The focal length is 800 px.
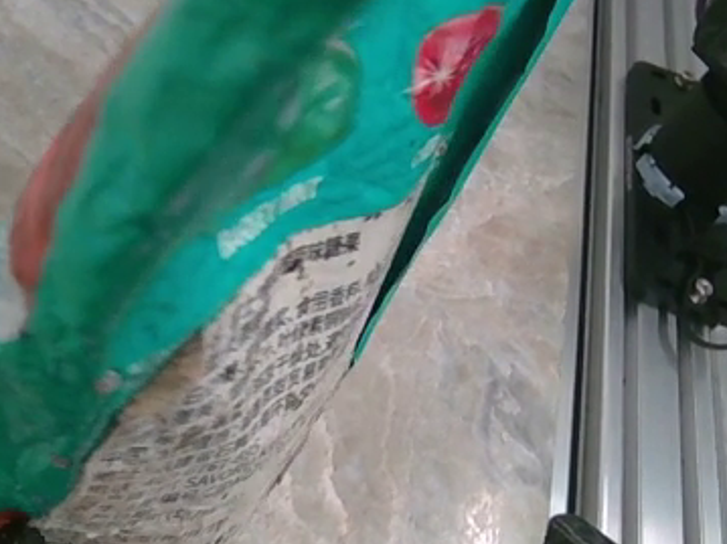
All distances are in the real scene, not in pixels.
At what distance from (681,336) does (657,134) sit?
0.121m

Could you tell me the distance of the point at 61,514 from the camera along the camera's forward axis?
0.088 metres

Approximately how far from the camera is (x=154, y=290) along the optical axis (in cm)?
6.7

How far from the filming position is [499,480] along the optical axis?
0.345 m

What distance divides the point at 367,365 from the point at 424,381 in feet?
0.088

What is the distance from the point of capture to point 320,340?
8.6cm

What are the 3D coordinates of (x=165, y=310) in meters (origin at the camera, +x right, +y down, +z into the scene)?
(-0.017, 0.003, 0.069)

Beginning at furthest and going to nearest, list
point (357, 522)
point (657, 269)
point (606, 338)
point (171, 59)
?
point (657, 269) → point (606, 338) → point (357, 522) → point (171, 59)

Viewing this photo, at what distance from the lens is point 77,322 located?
0.068 metres

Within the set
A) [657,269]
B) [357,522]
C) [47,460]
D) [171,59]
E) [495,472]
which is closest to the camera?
[171,59]

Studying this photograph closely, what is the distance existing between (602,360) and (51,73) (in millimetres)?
316

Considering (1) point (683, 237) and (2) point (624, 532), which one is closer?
(2) point (624, 532)

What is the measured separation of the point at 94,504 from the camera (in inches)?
3.47

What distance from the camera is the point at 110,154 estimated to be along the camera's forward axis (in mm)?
62

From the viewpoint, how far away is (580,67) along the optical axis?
1.773 feet

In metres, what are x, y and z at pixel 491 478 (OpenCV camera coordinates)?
(0.054, 0.088, 0.345)

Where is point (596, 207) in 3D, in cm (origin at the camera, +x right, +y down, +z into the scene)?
(13.0, -3.6, 46.4)

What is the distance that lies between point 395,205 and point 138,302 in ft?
0.082

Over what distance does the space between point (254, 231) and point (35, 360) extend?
0.025 metres

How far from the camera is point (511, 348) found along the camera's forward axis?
388mm

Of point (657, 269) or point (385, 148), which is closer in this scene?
point (385, 148)

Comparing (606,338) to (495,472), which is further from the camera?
(606,338)
